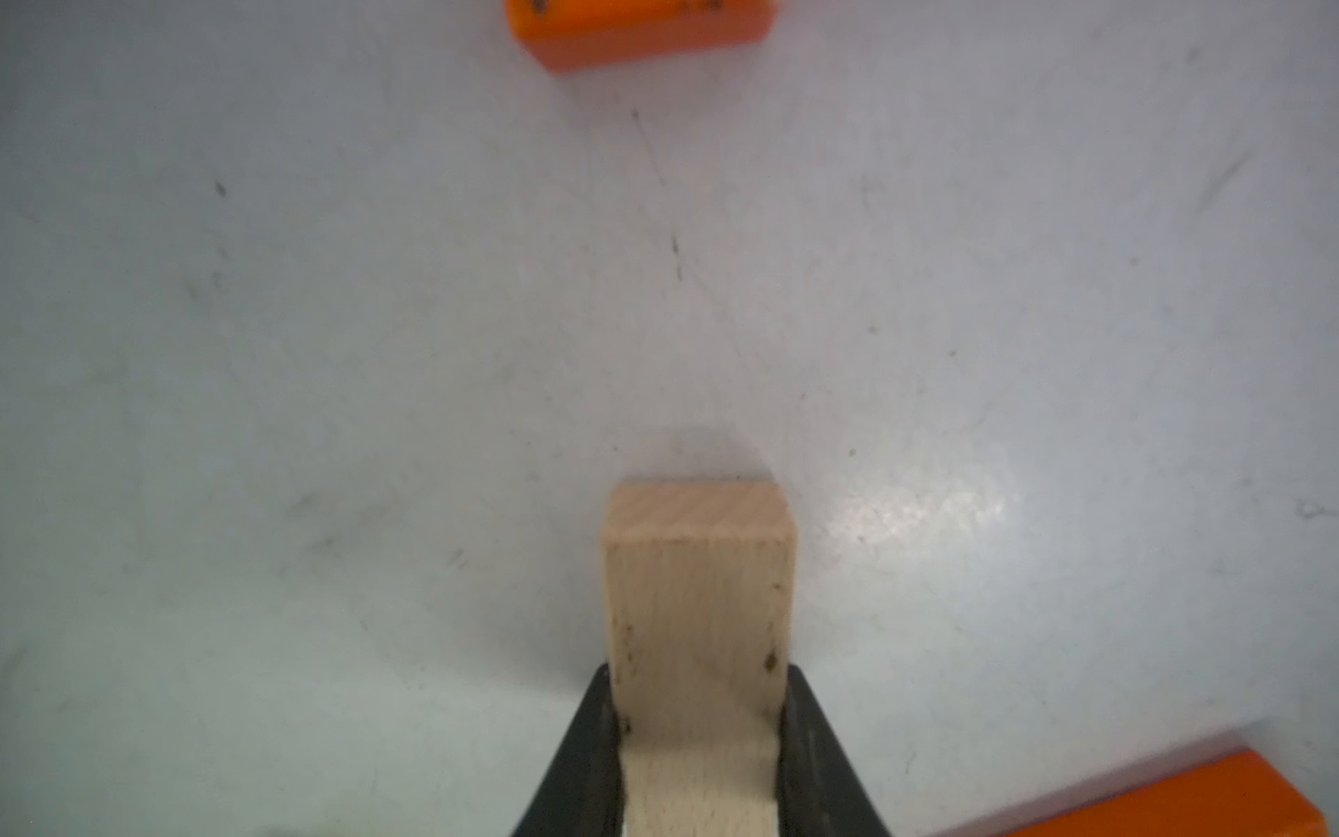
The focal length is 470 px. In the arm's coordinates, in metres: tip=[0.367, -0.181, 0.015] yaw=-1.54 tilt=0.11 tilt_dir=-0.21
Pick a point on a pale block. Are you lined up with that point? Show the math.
Pale block: at (700, 581)
Going straight down, the gripper lands at: (692, 686)
Error right in the picture ≈ 0.001 m
Error up in the picture ≈ 0.036 m
Picture right, in the arm's axes = (cos(yaw), sin(yaw)) = (cos(-1.54), sin(-1.54)) = (0.031, -1.000)
Picture up, in the arm's axes = (-sin(yaw), cos(yaw)) = (1.000, 0.031)
Move = error right × picture right + error up × picture up = 0.001 × (0.031, -1.000) + 0.036 × (1.000, 0.031) = (0.036, 0.000) m
Goal = tip + move = (0.367, -0.181) + (0.036, 0.000) = (0.403, -0.181) m
Length of the move = √(0.036² + 0.000²) = 0.036 m
Lined up (within 0.02 m)? 0.036 ≥ 0.02, so no
